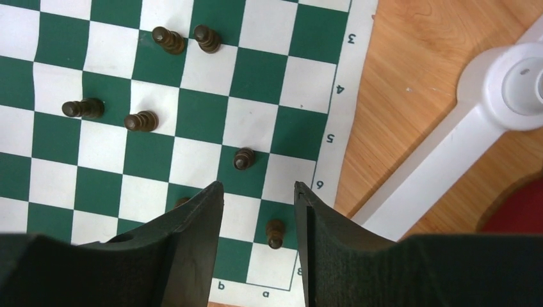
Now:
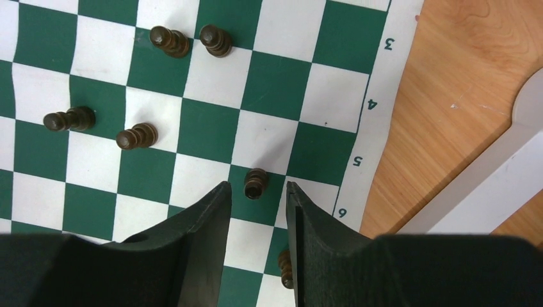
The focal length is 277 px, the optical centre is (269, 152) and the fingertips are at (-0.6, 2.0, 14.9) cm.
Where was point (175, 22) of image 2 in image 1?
[172, 25]
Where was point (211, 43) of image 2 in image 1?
[203, 39]
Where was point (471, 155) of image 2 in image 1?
[426, 130]
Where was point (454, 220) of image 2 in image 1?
[412, 184]
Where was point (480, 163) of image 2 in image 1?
[433, 136]
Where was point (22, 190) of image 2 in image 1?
[38, 174]
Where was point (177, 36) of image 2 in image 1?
[175, 36]
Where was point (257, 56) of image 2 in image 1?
[242, 51]
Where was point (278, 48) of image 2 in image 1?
[259, 44]
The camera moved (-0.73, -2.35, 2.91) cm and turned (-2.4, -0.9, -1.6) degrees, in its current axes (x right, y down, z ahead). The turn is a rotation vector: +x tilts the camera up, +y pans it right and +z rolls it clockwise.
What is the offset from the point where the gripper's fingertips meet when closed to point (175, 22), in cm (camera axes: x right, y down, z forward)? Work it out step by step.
In image 1: (172, 25)
Lens distortion: small, but the parallax is too slight for a reliable depth
Depth ~ 16.7 cm
Right of the camera = (x - centre x) * depth / focal length = (175 - 269) * 16.7 / 277 = -5.7 cm
Down from the camera = (y - centre y) * depth / focal length = (22 - 152) * 16.7 / 277 = -7.8 cm
Offset = (right, down, depth) - fingertips = (-5.7, -7.8, 16.7) - (-0.6, 2.0, 14.9) = (-5.1, -9.8, 1.8) cm
Would closing now pinch that exact spot? no
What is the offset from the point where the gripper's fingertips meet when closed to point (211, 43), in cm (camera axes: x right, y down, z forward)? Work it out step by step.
In image 1: (203, 39)
Lens distortion: small
With the camera's turn undone = (203, 39) rotated by (2.4, 0.9, 1.6) degrees = (210, 24)
Shift in y = 24 - 43 = -19 px
Pixels from centre = 24 - 152 = -128 px
Depth = (focal length * move down - pixels from centre * move ahead) / shift = (277 * (-2.35) - (-128) * 2.91) / (-19) = (-650.95 - (-372.48)) / (-19) = -278.47 / (-19) = 14.7 cm
Right of the camera = (x - centre x) * depth / focal length = (211 - 269) * 14.7 / 277 = -3.1 cm
Down from the camera = (y - centre y) * depth / focal length = (43 - 152) * 14.7 / 277 = -5.8 cm
Offset = (right, down, depth) - fingertips = (-3.1, -5.8, 14.7) - (-0.6, 2.0, 14.9) = (-2.5, -7.8, -0.2) cm
Would closing now pinch that exact spot? no
